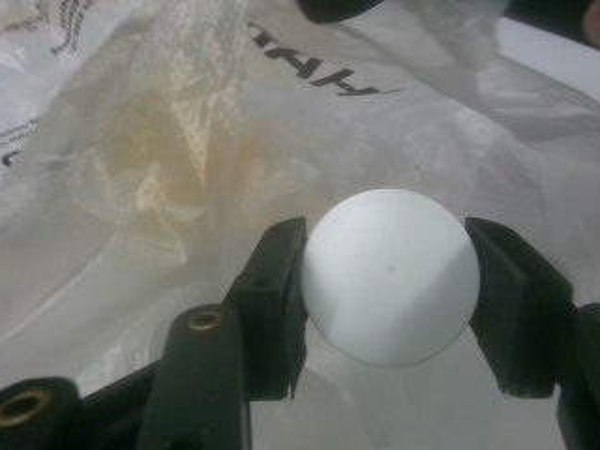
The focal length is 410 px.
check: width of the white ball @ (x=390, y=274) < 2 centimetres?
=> no
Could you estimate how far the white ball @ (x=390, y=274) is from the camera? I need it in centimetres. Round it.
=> 8 centimetres
